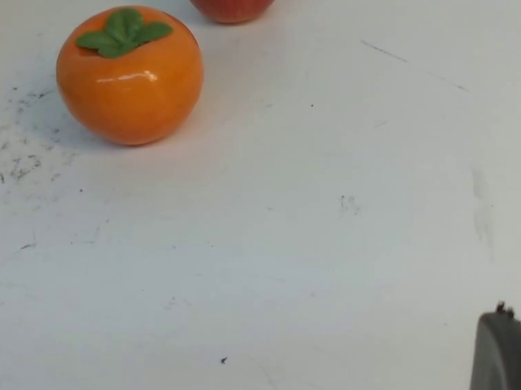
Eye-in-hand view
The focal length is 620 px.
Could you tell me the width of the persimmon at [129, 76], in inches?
approx. 3.1 in
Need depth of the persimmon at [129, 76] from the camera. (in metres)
approx. 0.333 m
